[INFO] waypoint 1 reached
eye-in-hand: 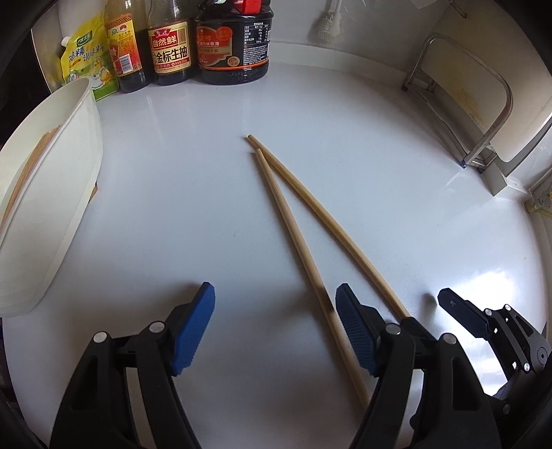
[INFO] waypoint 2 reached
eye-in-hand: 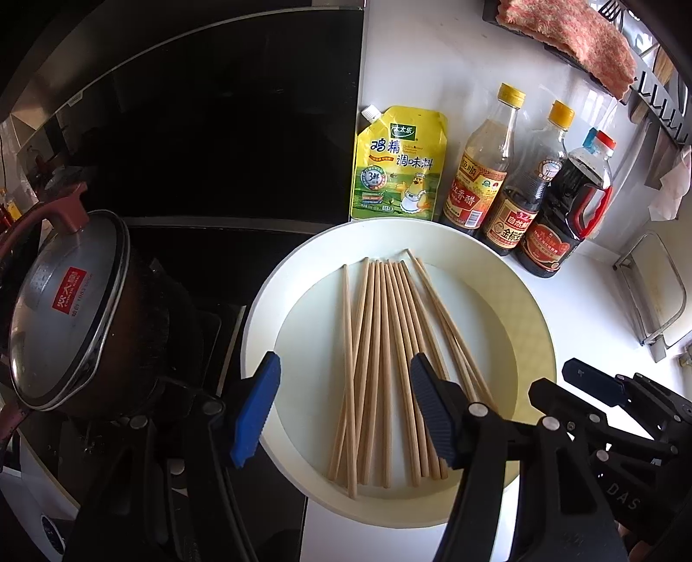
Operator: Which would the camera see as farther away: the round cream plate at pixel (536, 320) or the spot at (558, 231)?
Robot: The spot at (558, 231).
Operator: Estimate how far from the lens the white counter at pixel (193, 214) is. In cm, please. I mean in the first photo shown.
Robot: About 14.4 cm.
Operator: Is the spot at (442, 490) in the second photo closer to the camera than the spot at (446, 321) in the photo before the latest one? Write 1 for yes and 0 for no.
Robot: 0
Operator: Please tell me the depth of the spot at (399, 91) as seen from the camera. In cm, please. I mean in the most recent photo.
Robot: About 26.8 cm.
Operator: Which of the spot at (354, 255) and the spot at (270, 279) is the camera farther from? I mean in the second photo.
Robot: The spot at (354, 255).
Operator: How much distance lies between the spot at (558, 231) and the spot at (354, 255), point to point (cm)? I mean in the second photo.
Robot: About 30.0 cm.
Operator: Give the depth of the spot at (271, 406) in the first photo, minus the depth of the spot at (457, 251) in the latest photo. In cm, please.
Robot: -19.2 cm.
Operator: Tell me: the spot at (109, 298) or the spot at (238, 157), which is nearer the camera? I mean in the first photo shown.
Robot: The spot at (109, 298).
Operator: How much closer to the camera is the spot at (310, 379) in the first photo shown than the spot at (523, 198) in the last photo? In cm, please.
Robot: 18.1 cm.
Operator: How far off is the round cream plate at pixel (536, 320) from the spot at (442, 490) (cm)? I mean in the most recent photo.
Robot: About 19.4 cm.
